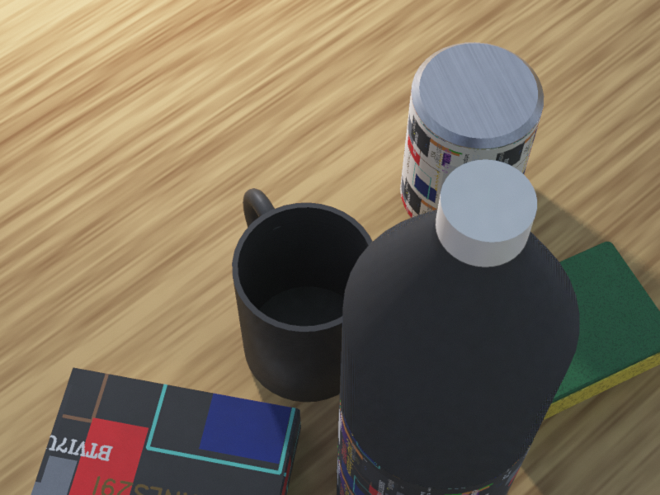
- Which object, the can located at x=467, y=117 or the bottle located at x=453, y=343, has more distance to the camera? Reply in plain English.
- In terms of distance to the camera, between the can located at x=467, y=117 and the bottle located at x=453, y=343 the larger belongs to the can.
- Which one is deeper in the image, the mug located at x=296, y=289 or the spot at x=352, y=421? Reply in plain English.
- Between the mug located at x=296, y=289 and the spot at x=352, y=421, the one that lies farther from the camera is the mug located at x=296, y=289.
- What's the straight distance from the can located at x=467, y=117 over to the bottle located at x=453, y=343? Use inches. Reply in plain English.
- distance from the can located at x=467, y=117 to the bottle located at x=453, y=343 is roughly 10.1 in
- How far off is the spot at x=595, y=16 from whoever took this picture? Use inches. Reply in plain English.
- The z-distance from the camera to the spot at x=595, y=16 is 30.8 in.
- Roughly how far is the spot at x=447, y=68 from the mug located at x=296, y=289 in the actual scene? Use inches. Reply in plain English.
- The estimated distance from the mug located at x=296, y=289 to the spot at x=447, y=68 is 6.4 in.
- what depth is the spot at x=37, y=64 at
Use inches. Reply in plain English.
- From the viewpoint of this photo, the spot at x=37, y=64 is 29.9 in away.
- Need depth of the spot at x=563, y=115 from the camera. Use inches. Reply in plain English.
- From the lens, the spot at x=563, y=115 is about 29.2 in away.
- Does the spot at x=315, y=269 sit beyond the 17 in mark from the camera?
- yes
